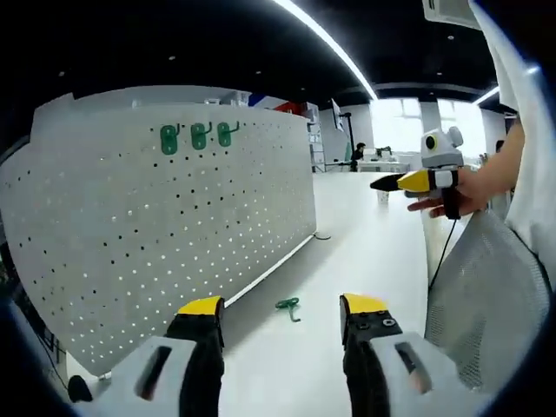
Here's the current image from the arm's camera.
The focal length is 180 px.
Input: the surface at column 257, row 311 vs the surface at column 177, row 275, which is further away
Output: The surface at column 257, row 311
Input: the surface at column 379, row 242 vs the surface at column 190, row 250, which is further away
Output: The surface at column 379, row 242
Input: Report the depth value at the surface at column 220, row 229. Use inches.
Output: Roughly 12.0in
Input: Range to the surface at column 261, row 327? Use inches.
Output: Roughly 10.5in
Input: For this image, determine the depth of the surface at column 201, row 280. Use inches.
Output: Roughly 10.9in
